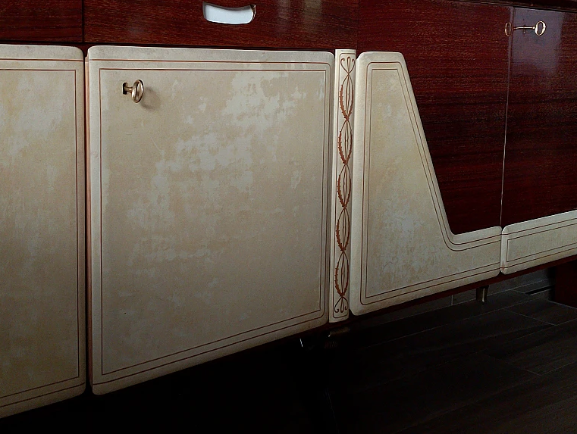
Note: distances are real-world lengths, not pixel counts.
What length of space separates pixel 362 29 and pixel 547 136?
0.54 metres

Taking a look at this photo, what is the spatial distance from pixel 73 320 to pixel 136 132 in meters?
0.23

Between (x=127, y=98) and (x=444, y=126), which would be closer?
(x=127, y=98)

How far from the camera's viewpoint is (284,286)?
3.43 feet

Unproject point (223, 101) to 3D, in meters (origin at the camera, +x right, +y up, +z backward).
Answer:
(-0.08, 0.15, -0.93)

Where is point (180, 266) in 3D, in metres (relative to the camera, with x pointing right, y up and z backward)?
(-0.14, -0.06, -0.92)

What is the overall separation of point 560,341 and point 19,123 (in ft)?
5.23

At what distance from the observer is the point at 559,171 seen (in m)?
1.48

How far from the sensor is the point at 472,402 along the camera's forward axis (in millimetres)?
1552

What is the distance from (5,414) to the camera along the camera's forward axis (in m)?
0.83

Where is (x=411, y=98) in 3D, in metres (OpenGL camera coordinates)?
(0.19, 0.19, -1.16)

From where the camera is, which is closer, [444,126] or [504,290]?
[444,126]

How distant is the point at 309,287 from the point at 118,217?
0.34 metres

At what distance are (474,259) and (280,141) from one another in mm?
516

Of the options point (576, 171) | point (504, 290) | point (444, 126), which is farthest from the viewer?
point (504, 290)

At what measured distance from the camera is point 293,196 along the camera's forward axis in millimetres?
1027

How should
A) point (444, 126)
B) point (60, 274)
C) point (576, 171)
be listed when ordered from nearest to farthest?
point (60, 274), point (444, 126), point (576, 171)

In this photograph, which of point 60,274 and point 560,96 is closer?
point 60,274

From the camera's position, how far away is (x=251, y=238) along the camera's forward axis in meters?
0.99

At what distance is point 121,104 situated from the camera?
2.74 ft

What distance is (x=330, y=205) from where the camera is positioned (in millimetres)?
1085

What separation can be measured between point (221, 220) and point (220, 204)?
21 millimetres

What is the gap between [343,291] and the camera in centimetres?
113
